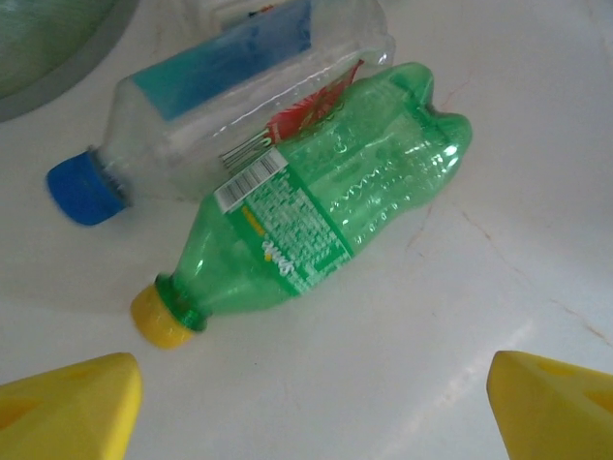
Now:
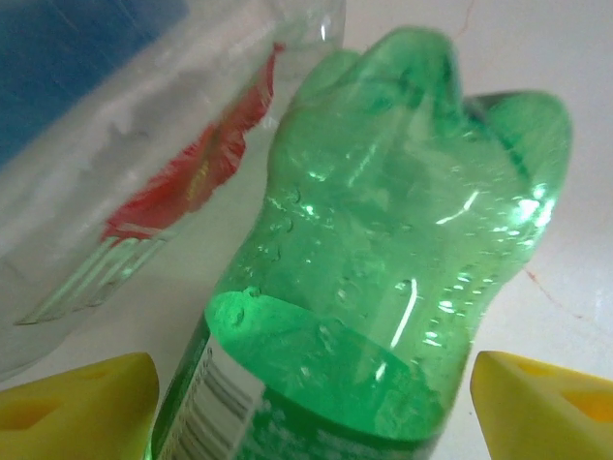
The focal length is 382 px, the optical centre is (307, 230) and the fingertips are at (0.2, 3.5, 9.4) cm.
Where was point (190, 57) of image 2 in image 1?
[326, 55]
